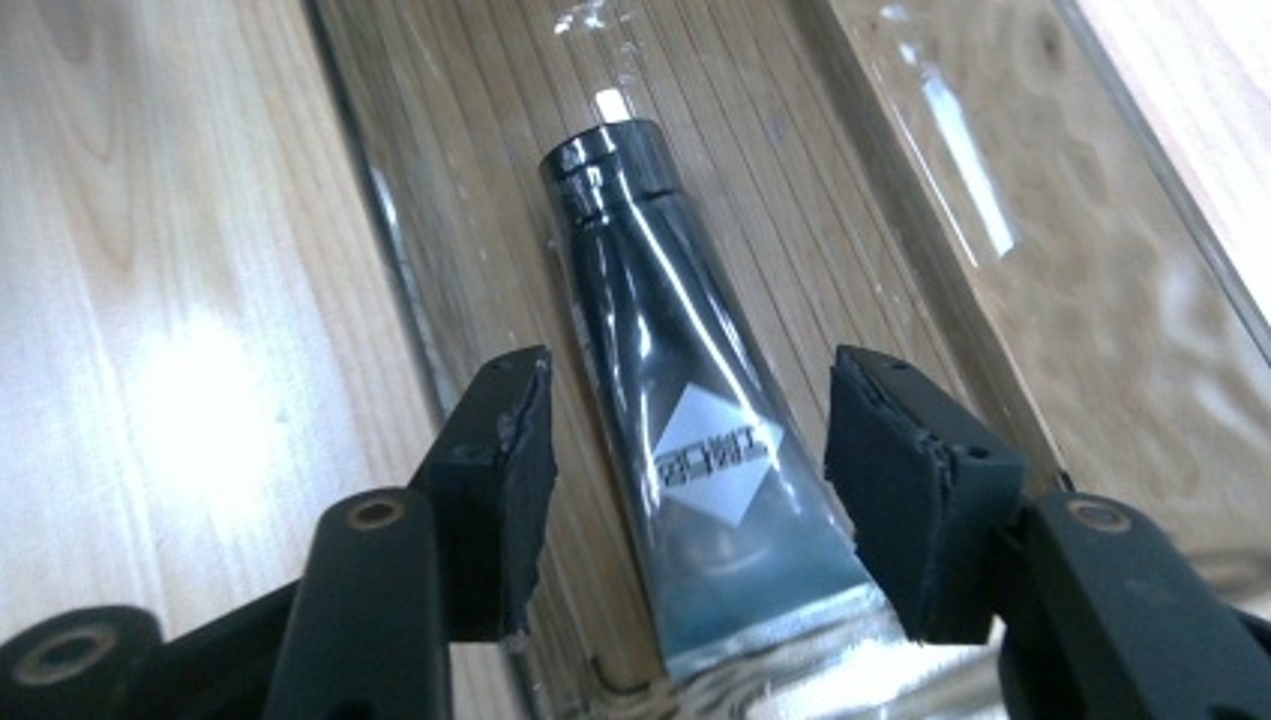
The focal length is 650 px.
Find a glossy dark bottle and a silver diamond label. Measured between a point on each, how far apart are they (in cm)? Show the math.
Glossy dark bottle: at (753, 568), depth ≈ 16.3 cm
Silver diamond label: at (717, 448), depth ≈ 16.6 cm
Difference in the image plane ≈ 3.1 cm
Depth difference = 16.6 − 16.3 = 0.3 cm
Distance = √(difference in the image plane² + depth difference²) = √(3.1² + 0.3²) = 3.1 cm
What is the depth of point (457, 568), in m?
0.075
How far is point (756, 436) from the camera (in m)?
0.166
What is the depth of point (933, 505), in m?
0.074
